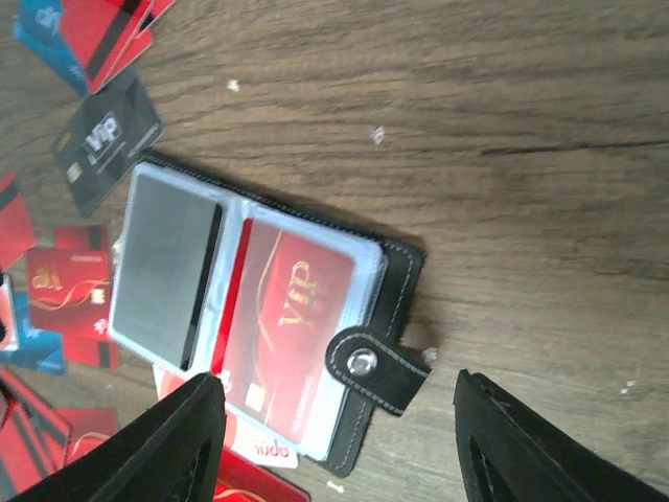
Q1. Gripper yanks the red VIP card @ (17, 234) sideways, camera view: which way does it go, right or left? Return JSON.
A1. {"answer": "right"}

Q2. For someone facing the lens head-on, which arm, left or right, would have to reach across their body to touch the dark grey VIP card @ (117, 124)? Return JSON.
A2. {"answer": "left"}

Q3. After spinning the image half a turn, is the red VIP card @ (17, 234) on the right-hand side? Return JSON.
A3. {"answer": "yes"}

